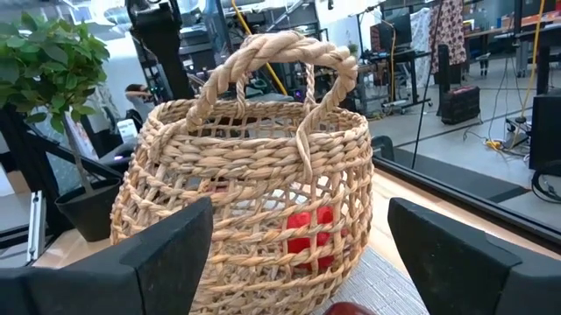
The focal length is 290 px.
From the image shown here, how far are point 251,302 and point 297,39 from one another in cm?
16.4

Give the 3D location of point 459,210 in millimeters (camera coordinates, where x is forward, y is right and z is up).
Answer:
(415, 266, -73)

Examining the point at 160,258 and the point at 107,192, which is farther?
the point at 107,192

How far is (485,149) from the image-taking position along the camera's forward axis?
273.9 cm

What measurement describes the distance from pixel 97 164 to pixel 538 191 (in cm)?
252.2

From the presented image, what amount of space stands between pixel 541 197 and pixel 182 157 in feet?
8.023

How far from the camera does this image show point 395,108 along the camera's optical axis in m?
4.699

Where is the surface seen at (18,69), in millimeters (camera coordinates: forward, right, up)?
(450, -415, 146)

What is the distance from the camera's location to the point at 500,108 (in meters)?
3.559

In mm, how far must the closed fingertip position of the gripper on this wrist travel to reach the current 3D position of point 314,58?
59

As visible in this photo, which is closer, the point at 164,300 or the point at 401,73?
the point at 164,300

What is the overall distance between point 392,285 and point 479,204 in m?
0.196

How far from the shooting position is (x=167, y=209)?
7.05 inches

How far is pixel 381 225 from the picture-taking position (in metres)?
0.422

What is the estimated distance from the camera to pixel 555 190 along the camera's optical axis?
6.178 feet

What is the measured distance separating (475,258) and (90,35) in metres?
0.659

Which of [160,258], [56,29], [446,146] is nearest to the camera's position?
[160,258]

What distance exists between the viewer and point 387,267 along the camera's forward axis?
1.118 feet

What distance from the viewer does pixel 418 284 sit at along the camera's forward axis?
0.090m

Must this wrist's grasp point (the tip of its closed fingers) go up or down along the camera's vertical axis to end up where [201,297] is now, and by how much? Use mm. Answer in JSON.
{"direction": "down", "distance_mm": 69}

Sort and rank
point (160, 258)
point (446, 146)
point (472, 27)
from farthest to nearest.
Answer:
point (472, 27) → point (446, 146) → point (160, 258)

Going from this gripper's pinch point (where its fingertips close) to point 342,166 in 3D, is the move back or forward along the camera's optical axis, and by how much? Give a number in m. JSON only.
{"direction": "forward", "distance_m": 0.089}

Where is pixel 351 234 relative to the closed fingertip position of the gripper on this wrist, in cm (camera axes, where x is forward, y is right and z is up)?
(10.8, 4.5, -3.8)

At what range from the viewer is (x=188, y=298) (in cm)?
8.3

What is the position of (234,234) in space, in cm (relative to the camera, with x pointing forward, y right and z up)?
(17.6, -2.7, -4.5)

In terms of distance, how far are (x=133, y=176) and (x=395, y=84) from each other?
499.2 cm
